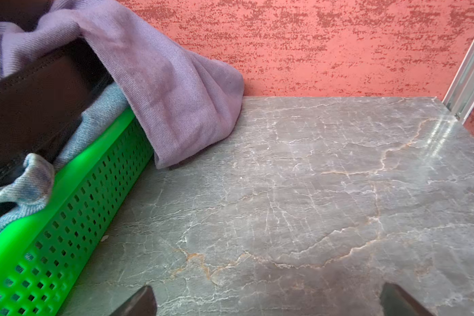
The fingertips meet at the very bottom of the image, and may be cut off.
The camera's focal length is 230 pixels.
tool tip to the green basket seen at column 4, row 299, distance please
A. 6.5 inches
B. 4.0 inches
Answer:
A
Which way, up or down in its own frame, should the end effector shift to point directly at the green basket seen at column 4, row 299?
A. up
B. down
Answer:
B
